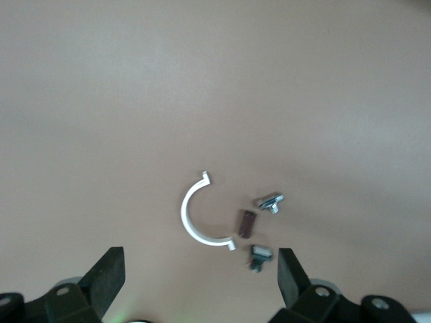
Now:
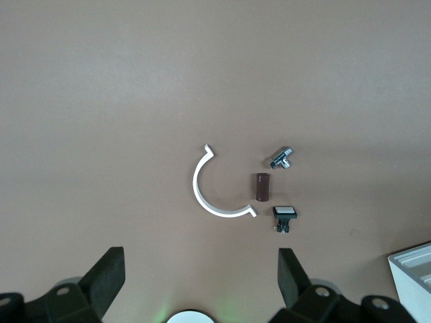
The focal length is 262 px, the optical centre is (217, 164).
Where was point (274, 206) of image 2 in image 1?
[253, 245]
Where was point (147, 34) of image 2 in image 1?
[178, 55]
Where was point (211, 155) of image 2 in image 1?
[208, 182]
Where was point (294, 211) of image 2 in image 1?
[270, 254]
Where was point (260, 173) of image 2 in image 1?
[248, 211]
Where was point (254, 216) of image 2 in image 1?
[232, 249]
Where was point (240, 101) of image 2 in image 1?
[247, 140]
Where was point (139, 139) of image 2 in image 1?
[142, 149]
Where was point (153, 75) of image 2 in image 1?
[173, 93]
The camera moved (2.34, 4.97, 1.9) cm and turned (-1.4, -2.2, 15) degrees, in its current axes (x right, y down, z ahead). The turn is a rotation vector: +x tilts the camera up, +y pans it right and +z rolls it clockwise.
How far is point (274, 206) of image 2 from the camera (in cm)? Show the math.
Same point in image 1: (253, 245)
Lens distortion: small
Corrected for the turn = (253, 245) rotated by (1.4, 2.2, -15) degrees = (282, 225)
Parallax in y = 225 - 206 = 19 px
Pixels from centre = 225 - 164 = 61 px
Depth = (focal length · move down - pixels from centre · move ahead) / parallax = (262 · 4.97 - 61 · 1.9) / 19 = (1302.14 - 115.9) / 19 = 1186.24 / 19 = 62.4 cm
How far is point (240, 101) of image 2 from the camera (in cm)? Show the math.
Same point in image 1: (247, 140)
Lens distortion: small
Corrected for the turn = (247, 140) rotated by (1.4, 2.2, -15) degrees = (249, 125)
Parallax in y = 125 - 101 = 24 px
Pixels from centre = 125 - 164 = -39 px
Depth = (focal length · move down - pixels from centre · move ahead) / parallax = (262 · 4.97 - (-39) · 1.9) / 24 = (1302.14 - (-74.1)) / 24 = 1376.24 / 24 = 57.3 cm
